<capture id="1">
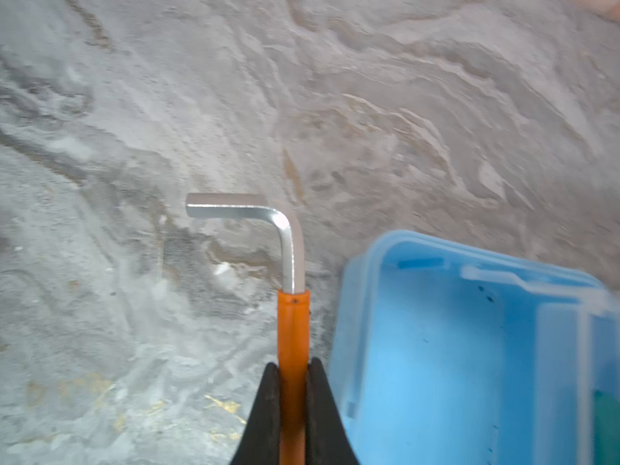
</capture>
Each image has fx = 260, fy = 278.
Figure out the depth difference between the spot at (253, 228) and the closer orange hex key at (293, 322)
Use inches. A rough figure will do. 5in.
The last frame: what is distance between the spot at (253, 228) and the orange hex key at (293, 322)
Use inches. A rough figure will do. 5in.
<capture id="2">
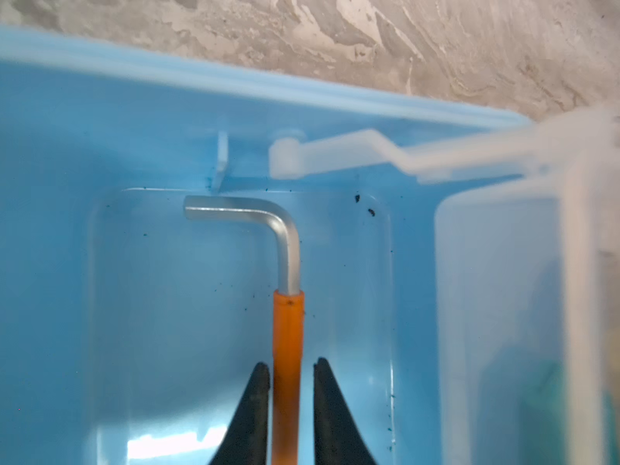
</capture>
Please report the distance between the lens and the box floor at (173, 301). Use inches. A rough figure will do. 4in.
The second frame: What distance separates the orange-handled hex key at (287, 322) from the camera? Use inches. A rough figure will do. 3in.
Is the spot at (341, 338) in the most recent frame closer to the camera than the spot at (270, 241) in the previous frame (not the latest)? Yes.
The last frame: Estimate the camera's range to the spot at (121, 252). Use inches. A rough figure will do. 4in.
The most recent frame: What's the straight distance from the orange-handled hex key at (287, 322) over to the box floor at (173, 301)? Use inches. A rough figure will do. 2in.
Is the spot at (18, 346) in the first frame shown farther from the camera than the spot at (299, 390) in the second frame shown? Yes.
